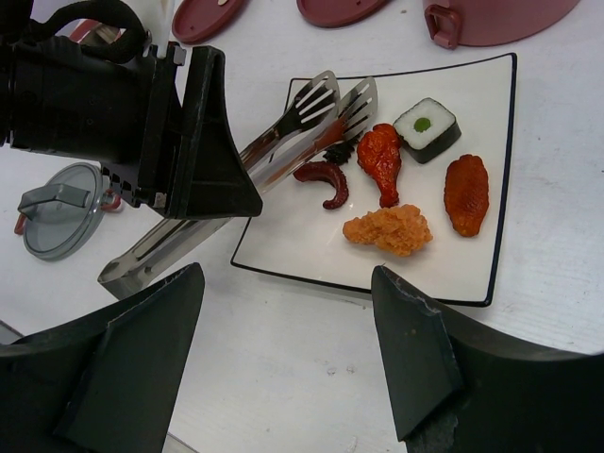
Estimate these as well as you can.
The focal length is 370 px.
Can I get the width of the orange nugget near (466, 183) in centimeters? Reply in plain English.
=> Maybe 3 cm.
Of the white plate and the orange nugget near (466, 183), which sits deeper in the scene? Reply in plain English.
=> The white plate.
